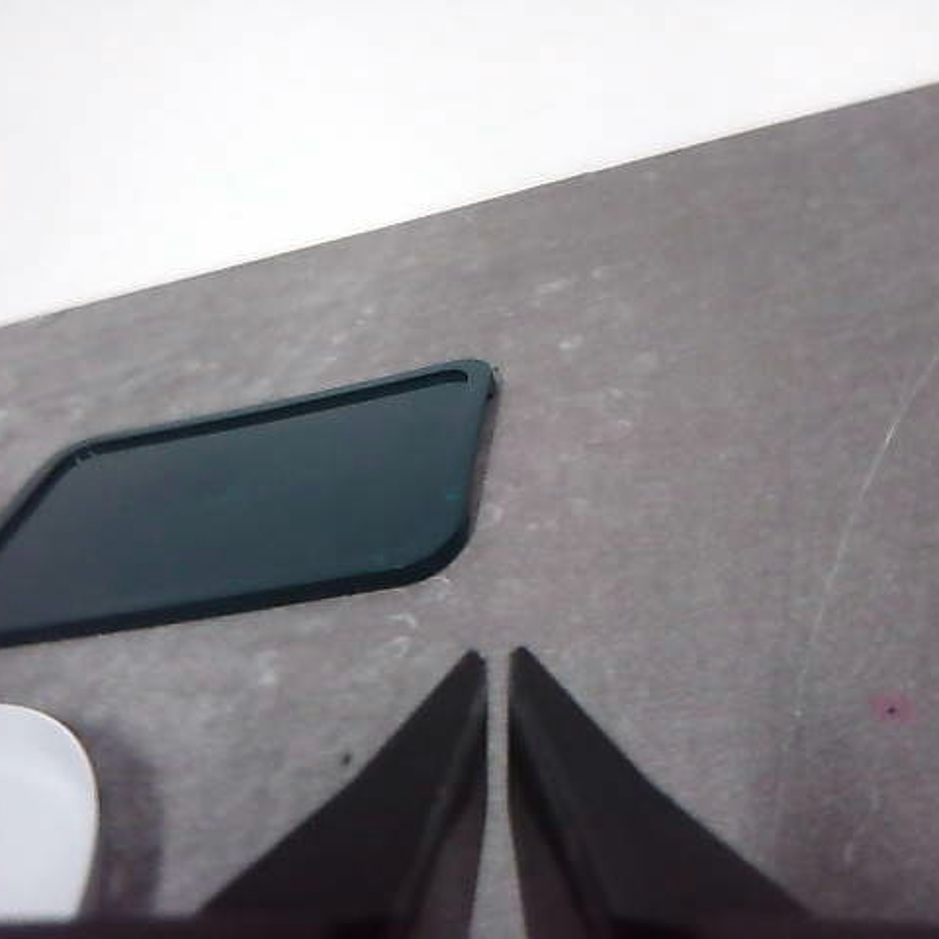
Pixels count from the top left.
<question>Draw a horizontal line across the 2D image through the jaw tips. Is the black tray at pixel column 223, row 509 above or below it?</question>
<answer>above</answer>
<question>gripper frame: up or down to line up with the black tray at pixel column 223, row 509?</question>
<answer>down</answer>
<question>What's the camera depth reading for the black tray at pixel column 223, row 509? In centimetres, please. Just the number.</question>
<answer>41.7</answer>
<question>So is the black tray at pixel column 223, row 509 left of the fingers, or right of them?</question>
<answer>left</answer>
